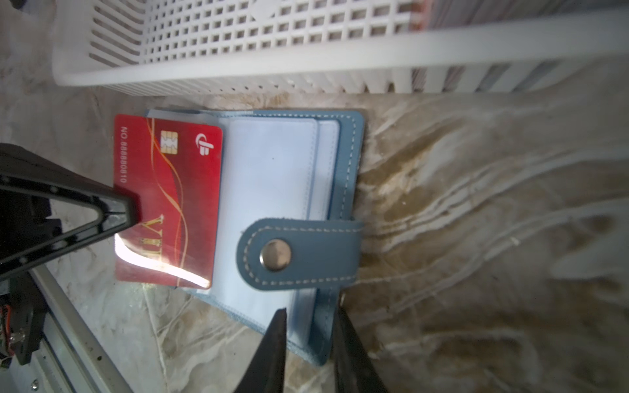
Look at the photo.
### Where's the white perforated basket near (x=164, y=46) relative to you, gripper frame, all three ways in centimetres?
Left by 10.0 centimetres, up by 10.5 centimetres and forward by 12.3 centimetres

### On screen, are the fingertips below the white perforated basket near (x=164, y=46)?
Yes

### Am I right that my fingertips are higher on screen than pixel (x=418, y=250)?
No

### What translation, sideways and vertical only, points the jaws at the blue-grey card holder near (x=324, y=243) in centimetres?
Right by 0.6 centimetres and up by 4.0 centimetres

